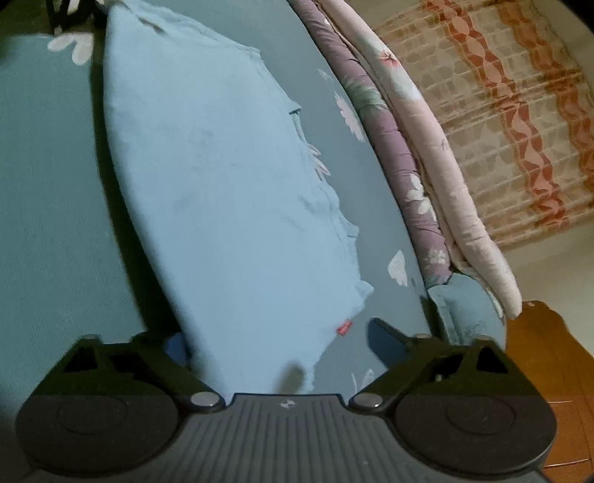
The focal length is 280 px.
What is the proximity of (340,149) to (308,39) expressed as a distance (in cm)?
52.4

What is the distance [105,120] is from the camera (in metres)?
0.121

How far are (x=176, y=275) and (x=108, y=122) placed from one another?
0.326 ft

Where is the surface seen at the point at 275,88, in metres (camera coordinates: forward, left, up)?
(0.333, 0.018, 0.230)

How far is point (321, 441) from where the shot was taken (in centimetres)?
4.4

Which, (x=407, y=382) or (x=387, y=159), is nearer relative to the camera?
(x=407, y=382)

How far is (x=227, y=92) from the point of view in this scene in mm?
237

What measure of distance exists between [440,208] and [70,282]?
826 millimetres

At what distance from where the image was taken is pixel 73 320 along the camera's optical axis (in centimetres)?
9.1

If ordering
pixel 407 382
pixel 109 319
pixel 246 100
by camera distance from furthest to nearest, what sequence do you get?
pixel 246 100 → pixel 109 319 → pixel 407 382

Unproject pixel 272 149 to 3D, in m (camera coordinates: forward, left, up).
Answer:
(0.269, 0.017, 0.108)

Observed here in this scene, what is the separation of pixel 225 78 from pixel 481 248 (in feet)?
2.500

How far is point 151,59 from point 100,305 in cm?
19.1

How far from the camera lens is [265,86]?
309 mm

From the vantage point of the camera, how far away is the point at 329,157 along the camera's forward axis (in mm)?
399

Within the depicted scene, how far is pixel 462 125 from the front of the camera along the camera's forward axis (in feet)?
5.756

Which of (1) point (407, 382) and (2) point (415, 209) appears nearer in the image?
(1) point (407, 382)

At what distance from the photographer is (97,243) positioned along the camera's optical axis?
109 millimetres

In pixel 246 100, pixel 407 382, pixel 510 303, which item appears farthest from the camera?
pixel 510 303

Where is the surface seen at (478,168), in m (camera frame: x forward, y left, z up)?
(1.787, -1.542, 0.714)

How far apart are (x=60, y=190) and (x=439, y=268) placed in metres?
0.802

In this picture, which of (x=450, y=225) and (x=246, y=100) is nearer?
(x=246, y=100)

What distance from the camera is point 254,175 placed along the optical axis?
0.228m
